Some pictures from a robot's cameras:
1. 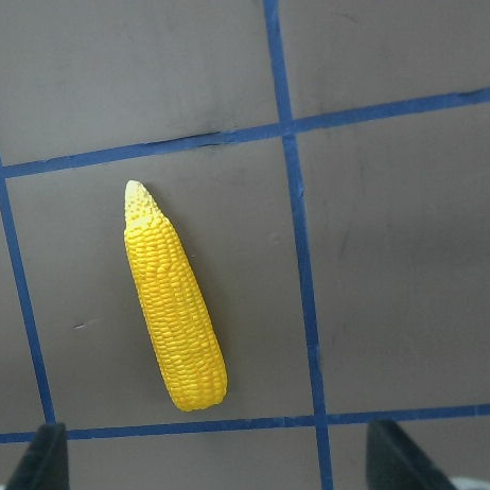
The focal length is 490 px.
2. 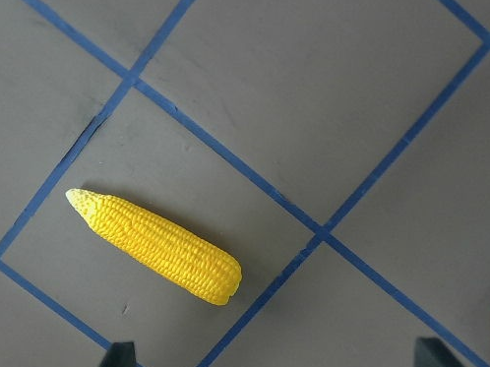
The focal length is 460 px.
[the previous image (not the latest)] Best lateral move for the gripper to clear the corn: right.
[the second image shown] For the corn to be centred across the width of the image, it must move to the right.
